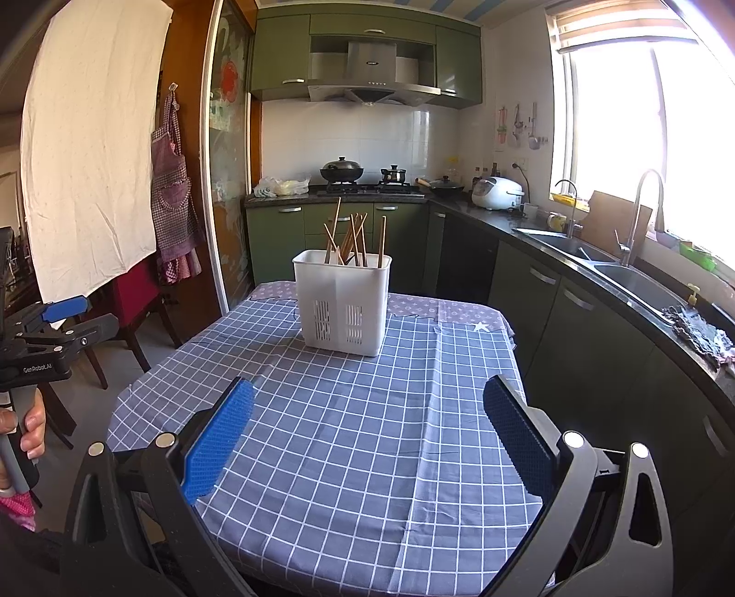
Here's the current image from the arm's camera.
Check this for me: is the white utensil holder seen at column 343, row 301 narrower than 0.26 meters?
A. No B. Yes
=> B
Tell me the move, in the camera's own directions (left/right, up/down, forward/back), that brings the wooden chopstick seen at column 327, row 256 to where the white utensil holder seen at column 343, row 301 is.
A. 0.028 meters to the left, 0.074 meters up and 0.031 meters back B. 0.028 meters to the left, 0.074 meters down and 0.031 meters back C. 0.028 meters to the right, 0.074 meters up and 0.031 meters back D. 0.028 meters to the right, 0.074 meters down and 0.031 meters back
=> D
